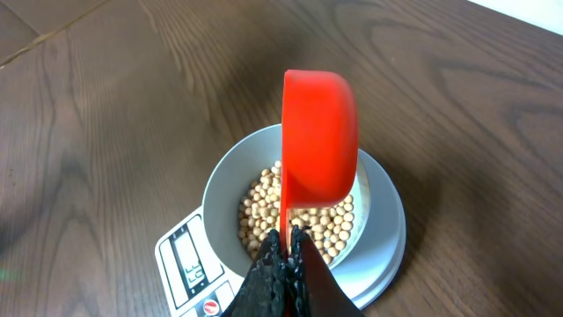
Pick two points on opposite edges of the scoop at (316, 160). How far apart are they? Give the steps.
Physical size ~ 2.7 cm
Endpoints: (282, 160), (356, 161)
Apparent size = sqrt((356 - 282)**2 + (161 - 160)**2) = 74 px
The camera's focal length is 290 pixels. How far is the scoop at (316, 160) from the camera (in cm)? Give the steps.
Distance = focal length * physical size / apparent size = 290 * 2.7 / 74 = 10.6 cm
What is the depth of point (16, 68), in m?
0.669
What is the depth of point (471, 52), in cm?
31.1
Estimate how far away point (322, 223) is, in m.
0.216
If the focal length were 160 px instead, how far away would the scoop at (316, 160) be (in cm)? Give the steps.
Distance = focal length * physical size / apparent size = 160 * 2.7 / 74 = 5.8 cm
